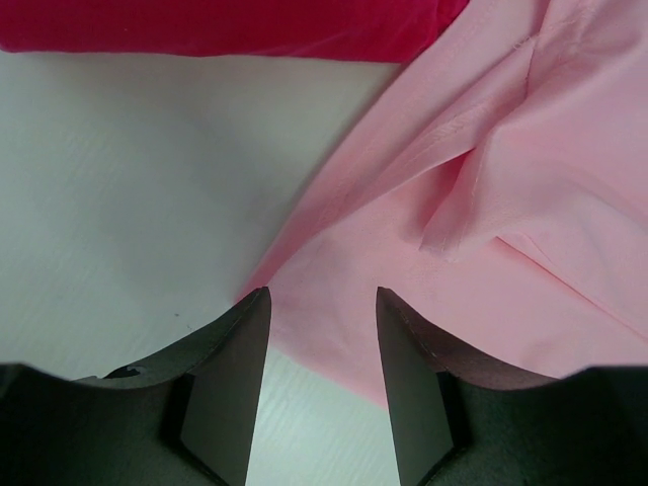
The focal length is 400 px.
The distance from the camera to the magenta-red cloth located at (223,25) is 5.3 inches.
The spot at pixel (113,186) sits 6.3 inches from the camera.
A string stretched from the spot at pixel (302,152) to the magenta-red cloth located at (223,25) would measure 2.3 inches.
